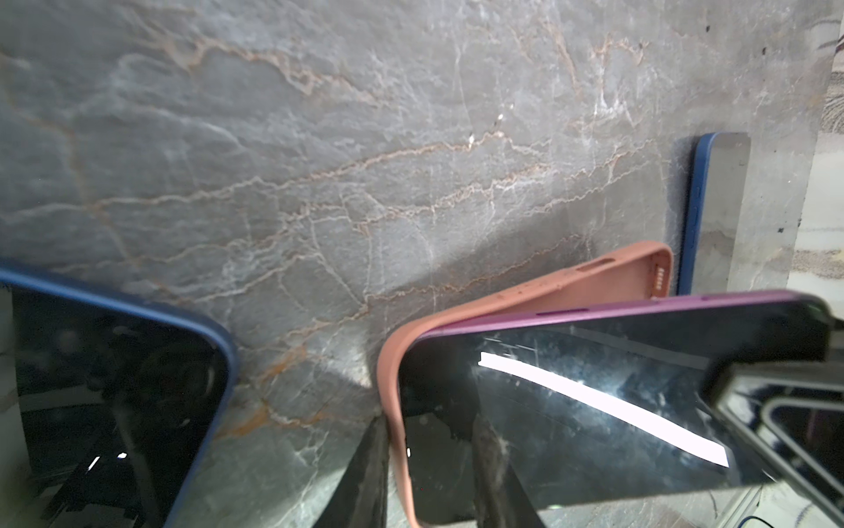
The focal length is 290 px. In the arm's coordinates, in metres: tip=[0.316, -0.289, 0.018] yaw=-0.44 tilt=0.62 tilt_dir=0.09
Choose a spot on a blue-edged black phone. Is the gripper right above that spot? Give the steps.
Blue-edged black phone: at (722, 155)
Spot straight below the gripper: (429, 430)
Gap right in the image ~ 0.222 m
Gap up in the image ~ 0.098 m
Image right, in the arm's axes = (cos(yaw), sin(yaw)) = (cos(-0.44), sin(-0.44)) = (0.905, -0.426)
Image up, in the arm's axes = (-sin(yaw), cos(yaw)) = (0.426, 0.905)
Move = gap right * image right + gap up * image up = 0.222 * (0.905, -0.426) + 0.098 * (0.426, 0.905) = (0.243, -0.006) m
Target = tip + move = (0.316, -0.289) + (0.243, -0.006) = (0.559, -0.295) m
Length of the move = sqrt(0.243**2 + (-0.006)**2) = 0.243 m
Lined up (within 0.02 m)? 0.243 >= 0.02, so no
